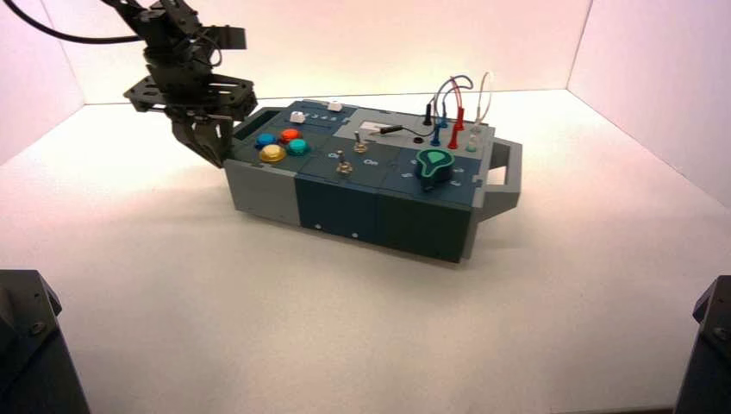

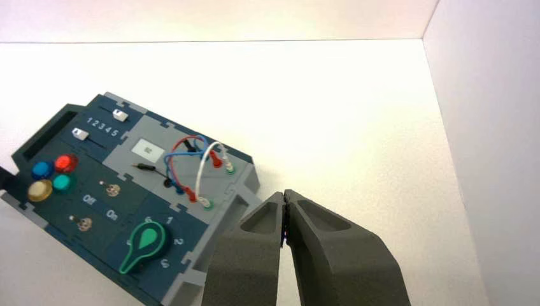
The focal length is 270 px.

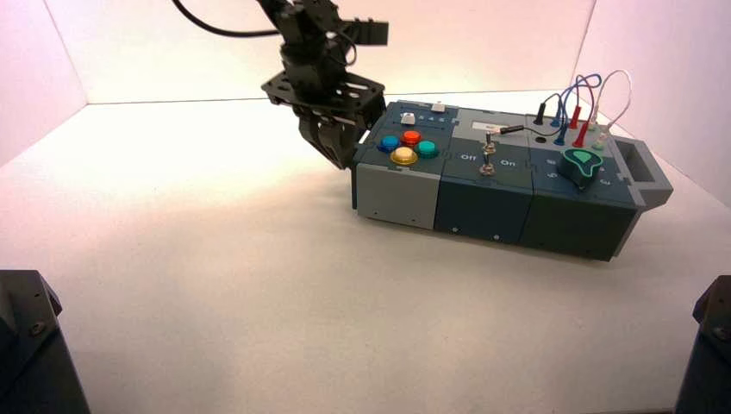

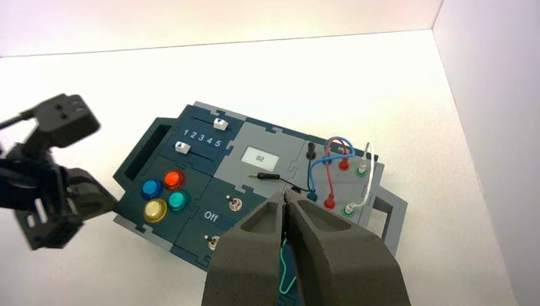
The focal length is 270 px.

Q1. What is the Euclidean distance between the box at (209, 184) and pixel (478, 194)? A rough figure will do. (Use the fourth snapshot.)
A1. 39 centimetres or so.

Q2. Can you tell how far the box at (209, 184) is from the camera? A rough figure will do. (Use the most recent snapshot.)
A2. The depth is 37 centimetres.

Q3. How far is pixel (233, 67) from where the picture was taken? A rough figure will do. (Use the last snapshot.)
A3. Close to 59 centimetres.

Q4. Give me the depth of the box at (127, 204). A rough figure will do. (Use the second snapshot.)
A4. Depth: 37 centimetres.

